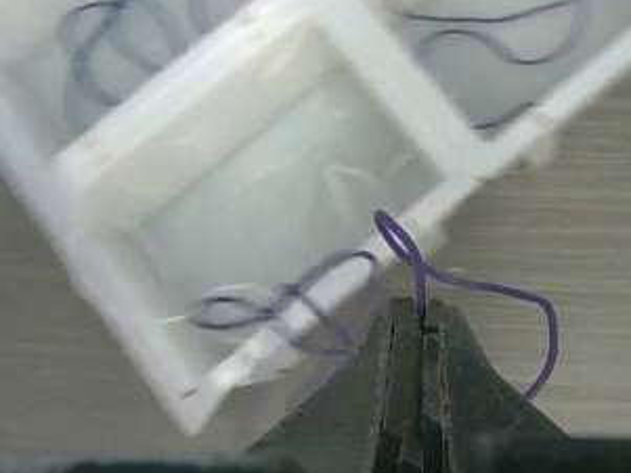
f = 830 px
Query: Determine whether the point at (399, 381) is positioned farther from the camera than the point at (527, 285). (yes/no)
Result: no
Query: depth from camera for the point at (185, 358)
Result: It's 39.9 cm away.
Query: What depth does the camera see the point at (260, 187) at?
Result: The depth is 44.2 cm.
